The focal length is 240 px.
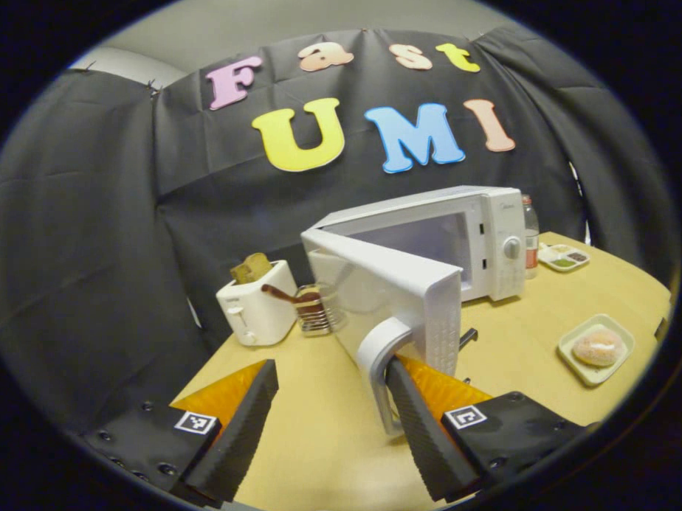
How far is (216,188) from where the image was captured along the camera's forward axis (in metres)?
0.81

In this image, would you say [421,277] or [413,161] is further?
[413,161]

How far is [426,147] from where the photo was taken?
2.671ft

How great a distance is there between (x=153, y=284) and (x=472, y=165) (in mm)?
1395

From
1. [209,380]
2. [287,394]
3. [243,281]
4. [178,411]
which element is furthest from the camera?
[243,281]

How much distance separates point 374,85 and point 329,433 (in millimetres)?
1268

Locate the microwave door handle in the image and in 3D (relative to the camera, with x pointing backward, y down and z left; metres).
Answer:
(379, 349), at (-0.132, 0.065, -0.024)

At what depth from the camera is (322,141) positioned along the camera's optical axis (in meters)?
0.81

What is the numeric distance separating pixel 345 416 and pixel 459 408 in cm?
30.7

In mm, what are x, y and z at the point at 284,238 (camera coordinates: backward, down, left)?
(-863, -72, 211)

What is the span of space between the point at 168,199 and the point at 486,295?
118.8 centimetres

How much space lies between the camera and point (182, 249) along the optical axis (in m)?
0.83

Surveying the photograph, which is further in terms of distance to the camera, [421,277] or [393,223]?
[393,223]

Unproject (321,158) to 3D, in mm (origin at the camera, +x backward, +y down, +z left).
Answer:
(-819, -414, 69)

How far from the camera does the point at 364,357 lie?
13.8 centimetres

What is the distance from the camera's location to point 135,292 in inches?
23.40

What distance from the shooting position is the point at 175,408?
0.06 m

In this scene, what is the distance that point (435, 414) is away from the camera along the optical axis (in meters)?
0.07
